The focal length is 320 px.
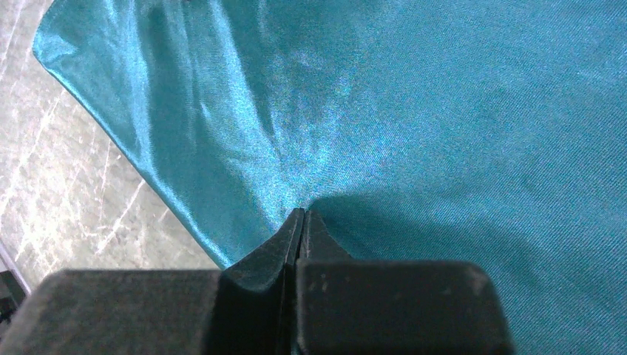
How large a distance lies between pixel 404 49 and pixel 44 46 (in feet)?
0.88

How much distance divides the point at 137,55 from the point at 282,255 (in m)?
0.19

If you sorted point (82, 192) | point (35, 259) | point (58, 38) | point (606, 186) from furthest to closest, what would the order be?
1. point (35, 259)
2. point (82, 192)
3. point (58, 38)
4. point (606, 186)

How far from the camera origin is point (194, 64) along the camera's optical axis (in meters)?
0.19

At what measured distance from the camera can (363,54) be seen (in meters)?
0.14

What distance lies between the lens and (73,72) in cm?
23.6

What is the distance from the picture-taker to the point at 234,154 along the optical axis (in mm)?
176

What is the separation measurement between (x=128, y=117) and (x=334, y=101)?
0.495 feet

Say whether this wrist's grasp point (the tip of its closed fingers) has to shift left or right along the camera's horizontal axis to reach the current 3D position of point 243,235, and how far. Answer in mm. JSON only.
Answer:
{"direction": "left", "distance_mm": 35}

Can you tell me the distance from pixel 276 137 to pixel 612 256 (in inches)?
5.43

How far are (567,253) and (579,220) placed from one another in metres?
0.01

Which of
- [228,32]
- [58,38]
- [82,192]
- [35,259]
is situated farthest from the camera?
[35,259]

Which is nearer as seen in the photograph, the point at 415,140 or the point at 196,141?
the point at 415,140

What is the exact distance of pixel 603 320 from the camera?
0.10 meters

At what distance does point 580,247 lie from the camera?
10.5cm

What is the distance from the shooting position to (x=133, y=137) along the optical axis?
210 mm

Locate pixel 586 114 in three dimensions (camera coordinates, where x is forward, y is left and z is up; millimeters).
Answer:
(103, -87, 20)

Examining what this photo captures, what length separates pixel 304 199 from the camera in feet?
0.51

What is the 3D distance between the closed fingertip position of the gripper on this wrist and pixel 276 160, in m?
0.03

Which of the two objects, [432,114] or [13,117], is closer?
[432,114]

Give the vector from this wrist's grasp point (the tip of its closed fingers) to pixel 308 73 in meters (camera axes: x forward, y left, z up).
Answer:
(0.003, -0.001, 0.067)

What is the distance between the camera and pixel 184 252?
205 millimetres

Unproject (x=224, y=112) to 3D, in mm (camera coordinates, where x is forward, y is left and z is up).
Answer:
(177, 53, 35)

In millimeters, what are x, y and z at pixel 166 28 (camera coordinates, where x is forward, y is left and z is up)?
(196, 94, 91)

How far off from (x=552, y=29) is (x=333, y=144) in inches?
3.53

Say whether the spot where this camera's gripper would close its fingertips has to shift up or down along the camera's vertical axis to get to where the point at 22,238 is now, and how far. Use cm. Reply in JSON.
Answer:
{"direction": "down", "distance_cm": 4.6}

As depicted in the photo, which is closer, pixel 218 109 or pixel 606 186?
pixel 606 186
